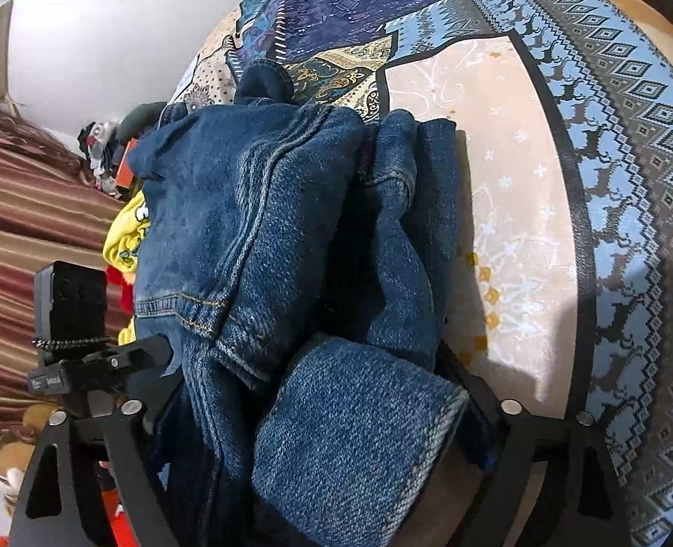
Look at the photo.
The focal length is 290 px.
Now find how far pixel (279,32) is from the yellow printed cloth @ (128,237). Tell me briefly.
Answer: Somewhere around 530 mm.
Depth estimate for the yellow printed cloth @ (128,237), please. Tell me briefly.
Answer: Roughly 532 mm from the viewpoint.
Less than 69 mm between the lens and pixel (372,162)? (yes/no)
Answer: no
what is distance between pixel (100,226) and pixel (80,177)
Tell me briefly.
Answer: Straight line: 444 mm.
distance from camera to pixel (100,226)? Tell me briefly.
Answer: Estimated at 1366 mm.
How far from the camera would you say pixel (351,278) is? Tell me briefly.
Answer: 107 mm.
